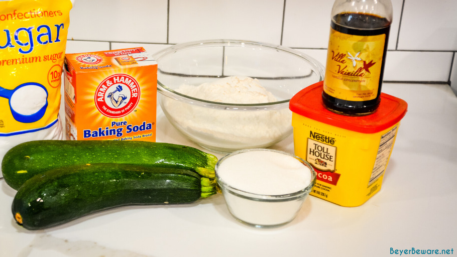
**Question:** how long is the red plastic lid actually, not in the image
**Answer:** approximately 11.3 centimetres

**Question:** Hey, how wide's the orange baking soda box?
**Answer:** approximately 9.8 centimetres

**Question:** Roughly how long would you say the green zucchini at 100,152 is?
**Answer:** approximately 21.6 centimetres

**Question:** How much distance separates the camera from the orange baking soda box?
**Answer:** approximately 77.3 centimetres

